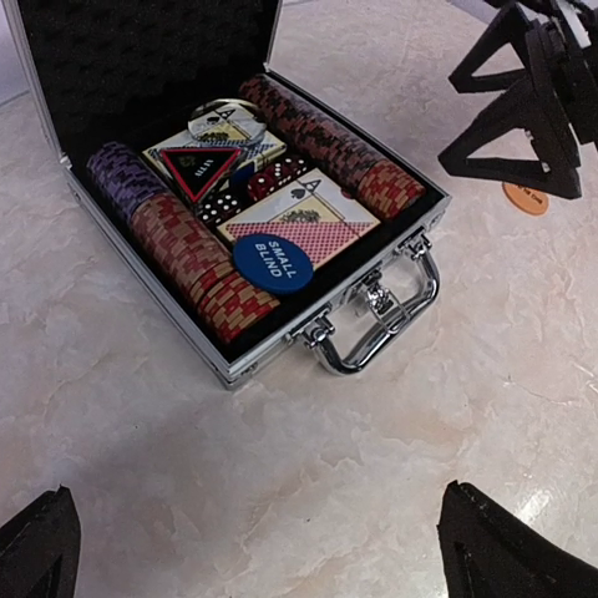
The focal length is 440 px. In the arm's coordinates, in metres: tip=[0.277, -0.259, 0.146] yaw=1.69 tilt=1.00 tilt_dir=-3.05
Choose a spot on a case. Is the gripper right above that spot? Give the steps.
Case: pixel (118, 71)
Spot straight below the gripper: (250, 529)
Gap right in the picture ≈ -0.088 m
Gap up in the picture ≈ 0.274 m
Picture right, in the arm's axes = (cos(yaw), sin(yaw)) = (cos(1.69), sin(1.69)) = (-0.119, 0.993)
Picture up, in the arm's axes = (-sin(yaw), cos(yaw)) = (-0.993, -0.119)
Move = gap right × picture right + gap up × picture up = -0.088 × (-0.119, 0.993) + 0.274 × (-0.993, -0.119) = (-0.262, -0.120) m
Goal = tip + move = (0.277, -0.259) + (-0.262, -0.120) = (0.015, -0.379) m
Length of the move = √((-0.262)² + (-0.120)²) = 0.288 m
Lined up (within 0.02 m)? 0.288 ≥ 0.02, so no
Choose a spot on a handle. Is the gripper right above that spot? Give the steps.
Handle: pixel (395, 314)
Spot straight below the gripper: (250, 529)
Gap right in the picture ≈ 0.092 m
Gap up in the picture ≈ 0.120 m
Picture right, in the arm's axes = (cos(yaw), sin(yaw)) = (cos(1.69), sin(1.69)) = (-0.119, 0.993)
Picture up, in the arm's axes = (-sin(yaw), cos(yaw)) = (-0.993, -0.119)
Move = gap right × picture right + gap up × picture up = 0.092 × (-0.119, 0.993) + 0.120 × (-0.993, -0.119) = (-0.130, 0.077) m
Goal = tip + move = (0.277, -0.259) + (-0.130, 0.077) = (0.147, -0.182) m
Length of the move = √((-0.130)² + 0.077²) = 0.151 m
Lined up (within 0.02 m)? 0.151 ≥ 0.02, so no
